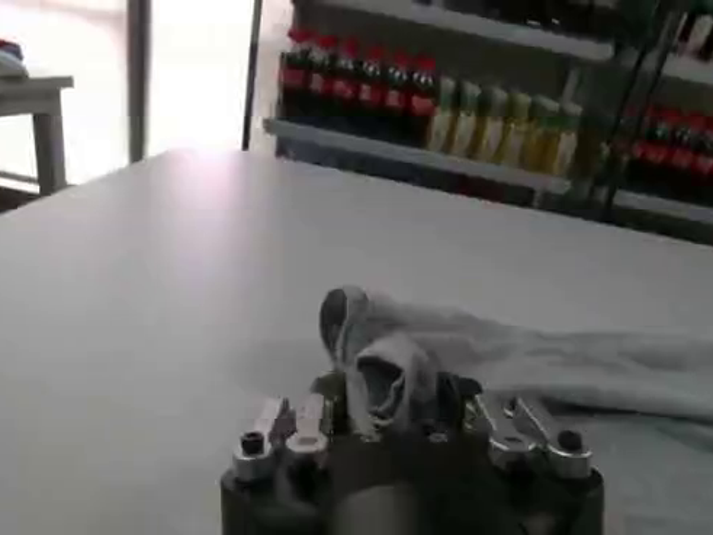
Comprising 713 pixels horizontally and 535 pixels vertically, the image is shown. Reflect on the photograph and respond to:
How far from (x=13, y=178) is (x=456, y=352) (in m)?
2.494

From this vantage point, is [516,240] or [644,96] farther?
[644,96]

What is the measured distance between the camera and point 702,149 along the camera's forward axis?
1.328 m

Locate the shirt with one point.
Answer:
[600,371]

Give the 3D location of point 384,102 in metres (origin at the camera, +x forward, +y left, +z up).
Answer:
(1.336, -0.078, 0.458)

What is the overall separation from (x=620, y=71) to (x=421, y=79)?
19.68 inches

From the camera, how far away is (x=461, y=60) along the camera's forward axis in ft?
5.160

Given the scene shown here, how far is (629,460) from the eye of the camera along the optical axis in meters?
0.211

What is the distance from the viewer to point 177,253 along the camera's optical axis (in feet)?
1.009

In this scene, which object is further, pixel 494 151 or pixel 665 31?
pixel 494 151

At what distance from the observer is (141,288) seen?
26.3 centimetres

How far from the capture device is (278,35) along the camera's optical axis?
143.7 cm

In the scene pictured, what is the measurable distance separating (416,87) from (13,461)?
4.294 ft

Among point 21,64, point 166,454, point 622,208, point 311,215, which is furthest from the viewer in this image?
point 622,208

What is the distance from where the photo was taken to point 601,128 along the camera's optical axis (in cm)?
123.4

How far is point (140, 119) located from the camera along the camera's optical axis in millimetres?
1963

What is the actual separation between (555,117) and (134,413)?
1.382m

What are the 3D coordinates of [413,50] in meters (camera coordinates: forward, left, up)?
(1.569, -0.186, 0.710)
